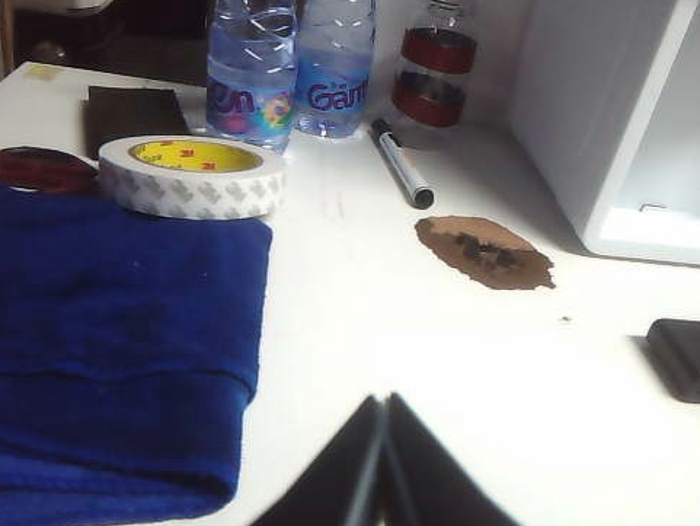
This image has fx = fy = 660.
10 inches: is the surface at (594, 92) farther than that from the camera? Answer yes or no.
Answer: yes
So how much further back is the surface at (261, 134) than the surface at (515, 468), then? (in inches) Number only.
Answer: 8.3
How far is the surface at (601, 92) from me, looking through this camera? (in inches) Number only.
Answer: 17.7
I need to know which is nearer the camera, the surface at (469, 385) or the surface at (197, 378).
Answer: surface at (197, 378)
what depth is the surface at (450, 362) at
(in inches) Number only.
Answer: 14.0
